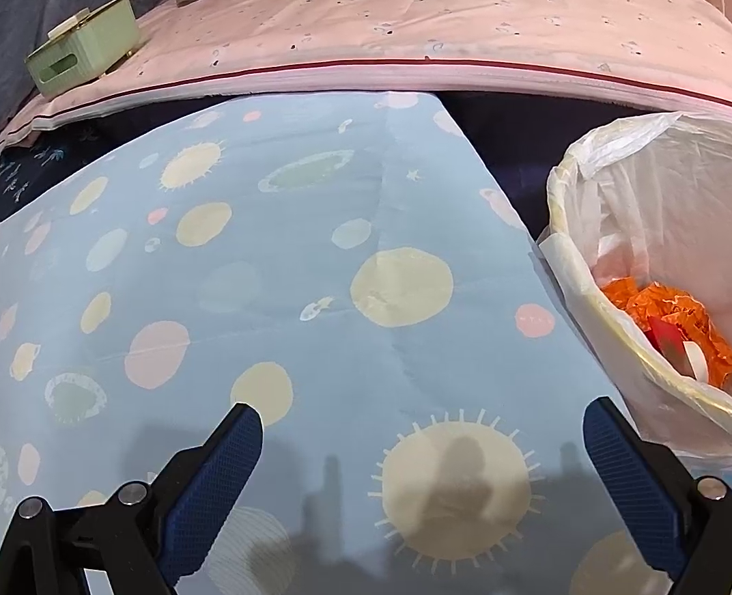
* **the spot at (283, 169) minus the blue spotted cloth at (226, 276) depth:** 5.3 cm.
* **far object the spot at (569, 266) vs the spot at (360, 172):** The spot at (360, 172).
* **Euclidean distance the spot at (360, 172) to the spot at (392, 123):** 6.3 cm.
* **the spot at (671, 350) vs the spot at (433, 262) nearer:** The spot at (433, 262).
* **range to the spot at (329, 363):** 20.3 cm.
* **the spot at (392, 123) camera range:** 31.2 cm.
